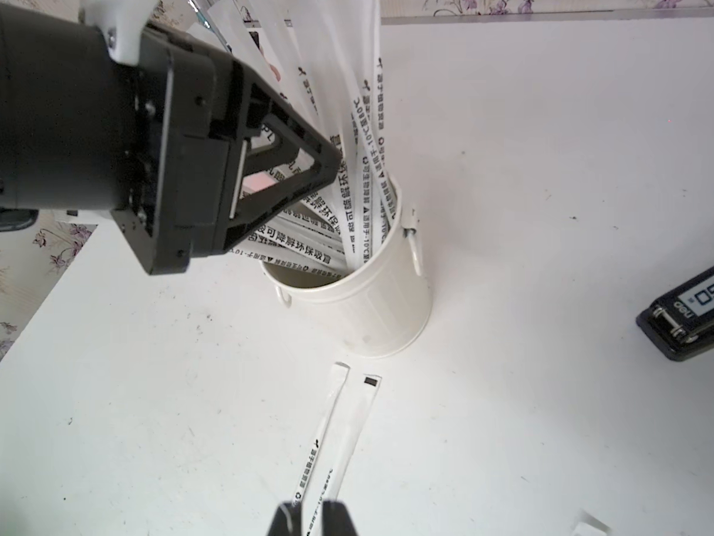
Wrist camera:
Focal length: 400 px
<question>i need the depth for the spot at (432, 82)
(in cm)</question>
<answer>44.5</answer>
<question>Distance of the storage container @ (376, 309) from the lens (cm)?</question>
<answer>25.6</answer>
<question>What's the z-distance of the spot at (541, 281) from the camera (cm)?</question>
<answer>30.9</answer>
<question>does the spot at (285, 475) sit closer to the lens than the bench @ (527, 193) does
Return a boolean.</question>
<answer>True</answer>
<question>Which object, the spot at (531, 228) or the spot at (186, 154), has more distance to the camera?</question>
<answer>spot at (531, 228)</answer>
